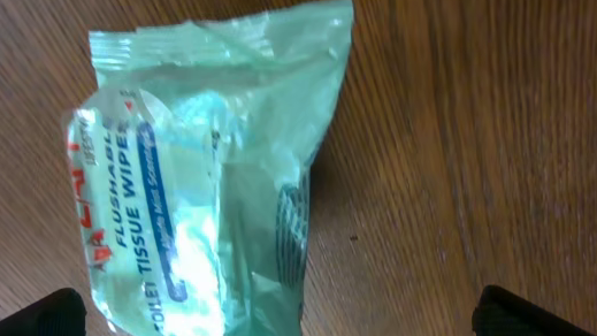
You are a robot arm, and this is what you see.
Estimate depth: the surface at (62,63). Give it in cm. Maybe 11.3 cm.
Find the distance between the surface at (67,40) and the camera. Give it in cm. Around 11.0 cm.
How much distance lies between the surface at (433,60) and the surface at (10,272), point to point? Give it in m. About 0.174 m apart.
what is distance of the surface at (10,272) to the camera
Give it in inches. Looks like 5.6 in.
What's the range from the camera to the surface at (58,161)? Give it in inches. 4.9 in.
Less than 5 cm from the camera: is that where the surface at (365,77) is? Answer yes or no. no
